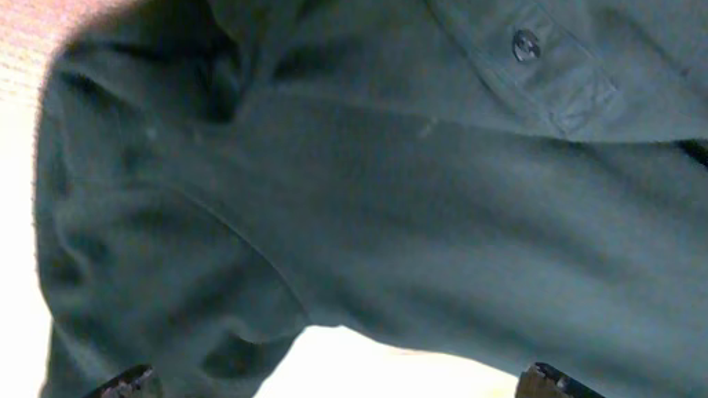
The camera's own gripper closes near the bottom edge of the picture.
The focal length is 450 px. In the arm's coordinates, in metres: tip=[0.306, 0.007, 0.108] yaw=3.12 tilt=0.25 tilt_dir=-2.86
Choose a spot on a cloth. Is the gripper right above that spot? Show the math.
Cloth: at (451, 167)
Spot straight below the gripper: (276, 205)
Gap right in the picture ≈ 0.082 m
Gap up in the picture ≈ 0.015 m
Picture right, in the arm's axes = (cos(yaw), sin(yaw)) = (cos(3.12), sin(3.12)) = (-1.000, 0.022)
Picture up, in the arm's axes = (-sin(yaw), cos(yaw)) = (-0.022, -1.000)
Move = gap right × picture right + gap up × picture up = 0.082 × (-1.000, 0.022) + 0.015 × (-0.022, -1.000) = (-0.082, -0.013) m
Goal = tip + move = (0.306, 0.007) + (-0.082, -0.013) = (0.224, -0.006) m
Distance to move = √((-0.082)² + (-0.013)²) = 0.083 m
Lined up (within 0.02 m)? 0.083 ≥ 0.02, so no
